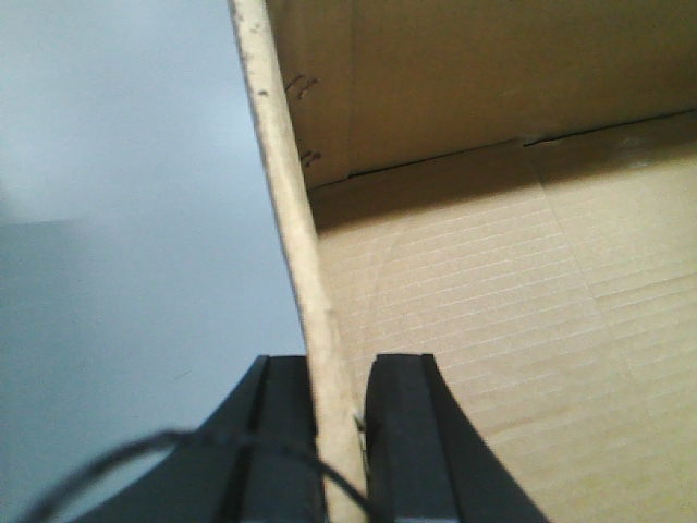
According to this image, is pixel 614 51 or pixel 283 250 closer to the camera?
pixel 283 250

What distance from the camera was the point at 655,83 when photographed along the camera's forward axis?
1.065ft

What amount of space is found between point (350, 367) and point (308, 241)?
0.606 feet

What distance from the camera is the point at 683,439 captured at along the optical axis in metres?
0.275

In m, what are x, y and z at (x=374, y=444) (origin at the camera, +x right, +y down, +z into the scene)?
(0.006, 0.035, 0.091)

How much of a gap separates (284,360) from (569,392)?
22.2cm

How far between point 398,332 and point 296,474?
0.709ft

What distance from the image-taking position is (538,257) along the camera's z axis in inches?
12.31

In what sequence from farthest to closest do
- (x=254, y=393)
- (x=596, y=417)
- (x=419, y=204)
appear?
(x=419, y=204) > (x=596, y=417) > (x=254, y=393)

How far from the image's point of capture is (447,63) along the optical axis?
0.837ft

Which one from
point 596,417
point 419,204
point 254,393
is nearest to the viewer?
point 254,393

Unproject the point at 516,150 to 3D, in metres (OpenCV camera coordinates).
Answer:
(0.116, -0.056, 0.347)

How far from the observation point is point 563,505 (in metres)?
0.259

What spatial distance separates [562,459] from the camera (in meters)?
0.268

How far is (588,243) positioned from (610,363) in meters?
0.071

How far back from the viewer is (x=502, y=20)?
241 mm

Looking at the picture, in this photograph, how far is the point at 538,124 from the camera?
0.335 metres

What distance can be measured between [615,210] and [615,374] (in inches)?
4.04

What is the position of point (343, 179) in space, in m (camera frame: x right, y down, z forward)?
(0.005, -0.036, 0.333)

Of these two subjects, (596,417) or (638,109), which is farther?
(638,109)

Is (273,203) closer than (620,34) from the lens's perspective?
Yes

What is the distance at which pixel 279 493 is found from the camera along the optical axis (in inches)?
2.89

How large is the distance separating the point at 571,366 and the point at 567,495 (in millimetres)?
62
